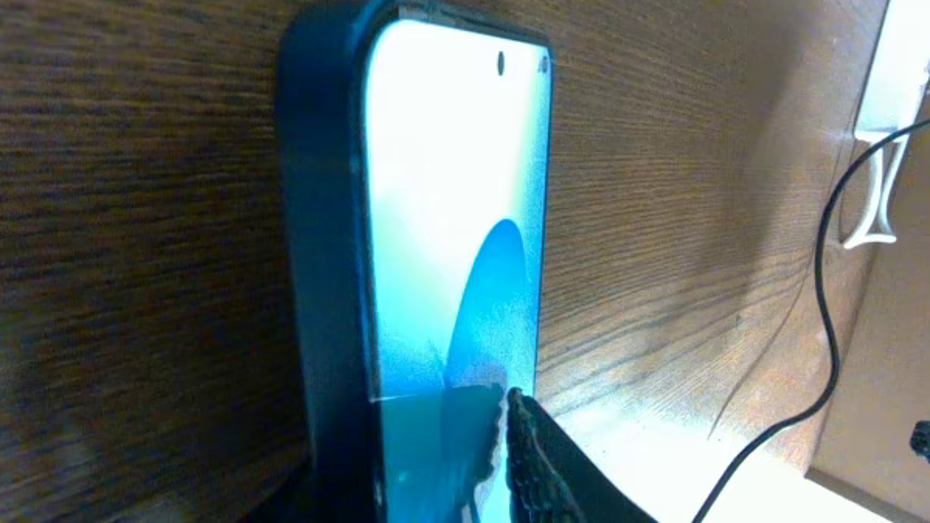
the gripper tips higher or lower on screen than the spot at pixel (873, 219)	lower
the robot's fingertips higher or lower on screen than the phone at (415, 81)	lower
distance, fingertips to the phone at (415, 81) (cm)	6.3
